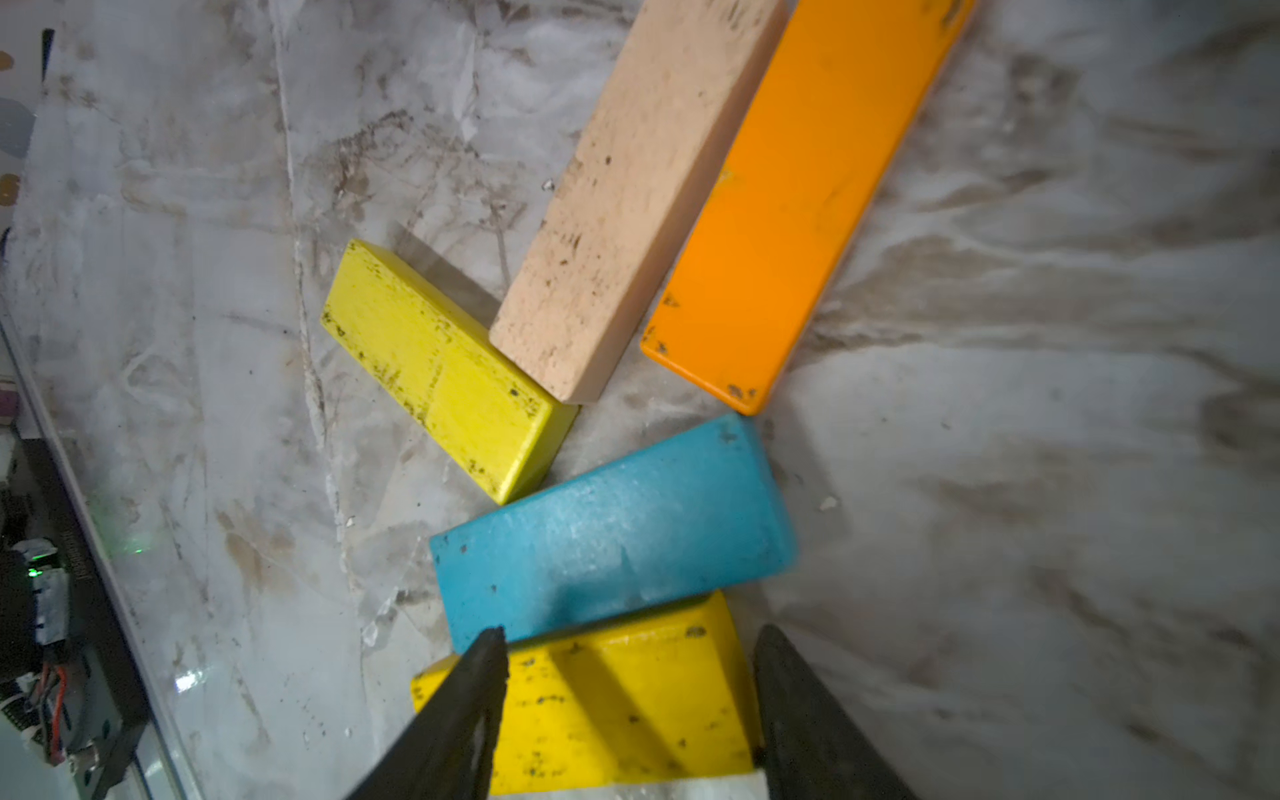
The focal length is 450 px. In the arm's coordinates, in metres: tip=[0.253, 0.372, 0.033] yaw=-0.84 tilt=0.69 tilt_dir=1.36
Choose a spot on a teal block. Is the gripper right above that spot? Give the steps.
Teal block: at (611, 534)
Where the gripper would land: (633, 653)
Offset right in the picture ≈ -0.005 m
Offset up in the picture ≈ 0.023 m
Picture right, in the arm's axes = (cos(yaw), sin(yaw)) = (cos(-0.84), sin(-0.84)) = (0.667, -0.745)
Picture up, in the arm's axes = (-sin(yaw), cos(yaw)) = (0.745, 0.667)
Move = offset right × picture right + offset up × picture up = -0.005 × (0.667, -0.745) + 0.023 × (0.745, 0.667) = (0.014, 0.019) m
Goal = tip + move = (0.253, 0.372) + (0.014, 0.019) = (0.267, 0.391) m
Length of the move = √(0.014² + 0.019²) = 0.024 m
Lined up (within 0.02 m)? 0.024 ≥ 0.02, so no
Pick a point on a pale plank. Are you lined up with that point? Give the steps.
Pale plank: at (623, 195)
Where the gripper would land: (633, 653)
Offset right in the picture ≈ -0.002 m
Offset up in the picture ≈ 0.093 m
Picture right, in the arm's axes = (cos(yaw), sin(yaw)) = (cos(-0.84), sin(-0.84)) = (0.667, -0.745)
Picture up, in the arm's axes = (-sin(yaw), cos(yaw)) = (0.745, 0.667)
Move = offset right × picture right + offset up × picture up = -0.002 × (0.667, -0.745) + 0.093 × (0.745, 0.667) = (0.068, 0.064) m
Goal = tip + move = (0.253, 0.372) + (0.068, 0.064) = (0.321, 0.436) m
Length of the move = √(0.068² + 0.064²) = 0.093 m
Lined up (within 0.02 m)? 0.093 ≥ 0.02, so no
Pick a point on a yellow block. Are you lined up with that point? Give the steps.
Yellow block: at (623, 706)
Where the gripper would land: (633, 653)
Offset right in the picture ≈ -0.001 m
Offset up in the picture ≈ -0.009 m
Picture right, in the arm's axes = (cos(yaw), sin(yaw)) = (cos(-0.84), sin(-0.84)) = (0.667, -0.745)
Picture up, in the arm's axes = (-sin(yaw), cos(yaw)) = (0.745, 0.667)
Move = offset right × picture right + offset up × picture up = -0.001 × (0.667, -0.745) + (-0.009) × (0.745, 0.667) = (-0.007, -0.005) m
Goal = tip + move = (0.253, 0.372) + (-0.007, -0.005) = (0.246, 0.367) m
Length of the move = √((-0.007)² + (-0.005)²) = 0.009 m
Lined up (within 0.02 m)? 0.009 < 0.02, so yes
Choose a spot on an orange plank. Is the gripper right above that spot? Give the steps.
Orange plank: at (796, 195)
Where the gripper would land: (633, 653)
Offset right in the picture ≈ 0.034 m
Offset up in the picture ≈ 0.085 m
Picture right, in the arm's axes = (cos(yaw), sin(yaw)) = (cos(-0.84), sin(-0.84)) = (0.667, -0.745)
Picture up, in the arm's axes = (-sin(yaw), cos(yaw)) = (0.745, 0.667)
Move = offset right × picture right + offset up × picture up = 0.034 × (0.667, -0.745) + 0.085 × (0.745, 0.667) = (0.086, 0.031) m
Goal = tip + move = (0.253, 0.372) + (0.086, 0.031) = (0.339, 0.403) m
Length of the move = √(0.086² + 0.031²) = 0.091 m
Lined up (within 0.02 m)? 0.091 ≥ 0.02, so no
